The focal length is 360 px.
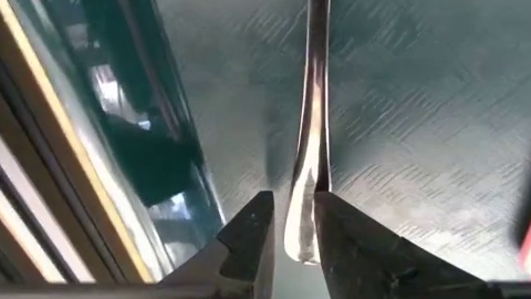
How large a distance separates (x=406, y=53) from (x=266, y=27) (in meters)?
0.032

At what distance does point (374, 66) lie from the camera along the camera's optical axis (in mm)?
83

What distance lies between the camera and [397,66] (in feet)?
0.271

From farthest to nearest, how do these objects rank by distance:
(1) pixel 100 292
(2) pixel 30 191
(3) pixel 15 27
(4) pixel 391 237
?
(2) pixel 30 191, (3) pixel 15 27, (4) pixel 391 237, (1) pixel 100 292

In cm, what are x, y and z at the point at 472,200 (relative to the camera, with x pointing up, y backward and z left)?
(-1.4, -10.1, -5.8)

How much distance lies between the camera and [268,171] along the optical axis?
10.7cm

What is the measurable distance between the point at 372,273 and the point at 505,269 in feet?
0.238

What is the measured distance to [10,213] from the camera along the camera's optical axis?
0.129 m

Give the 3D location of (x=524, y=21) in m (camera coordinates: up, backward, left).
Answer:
(0.026, -0.074, -0.054)

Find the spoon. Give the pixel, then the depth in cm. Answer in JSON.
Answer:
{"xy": [313, 88], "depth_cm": 8.9}

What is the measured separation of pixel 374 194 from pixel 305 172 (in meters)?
0.022

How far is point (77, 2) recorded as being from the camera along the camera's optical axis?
0.084 m

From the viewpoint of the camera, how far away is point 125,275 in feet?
0.503

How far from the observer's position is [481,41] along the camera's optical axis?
7.7 cm

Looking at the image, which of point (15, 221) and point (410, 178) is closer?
point (410, 178)

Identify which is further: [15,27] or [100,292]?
[15,27]

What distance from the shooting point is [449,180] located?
10.0cm

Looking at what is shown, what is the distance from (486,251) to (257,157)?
7.5 cm
